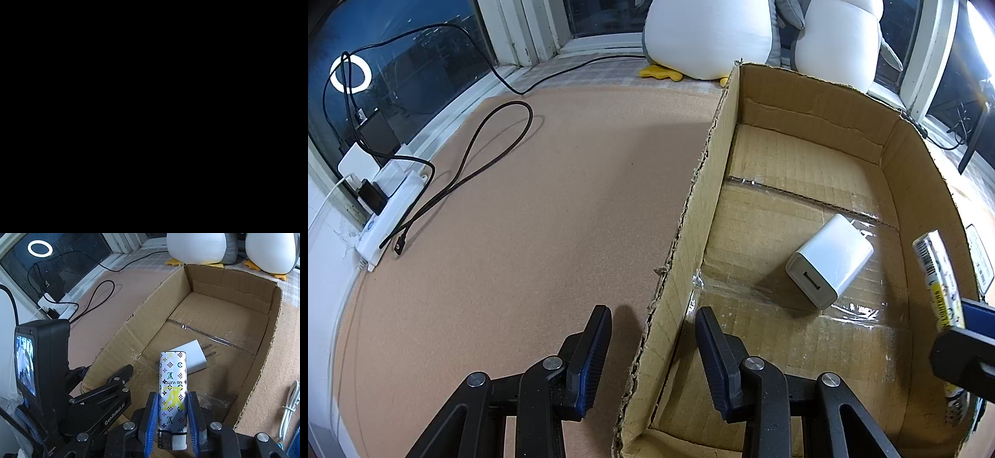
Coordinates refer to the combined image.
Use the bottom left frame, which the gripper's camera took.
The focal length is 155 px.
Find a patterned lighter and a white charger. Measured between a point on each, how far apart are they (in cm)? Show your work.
Patterned lighter: at (173, 387), depth ≈ 11.5 cm
White charger: at (194, 358), depth ≈ 18.8 cm
Gap in the image plane ≈ 3.3 cm
Depth gap = 18.8 − 11.5 = 7.3 cm
Straight-line distance = √(gap in the image plane² + depth gap²) = √(3.3² + 7.3²) = 8.0 cm
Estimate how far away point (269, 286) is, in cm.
17.0
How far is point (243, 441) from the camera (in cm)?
6.7
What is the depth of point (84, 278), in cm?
45.3
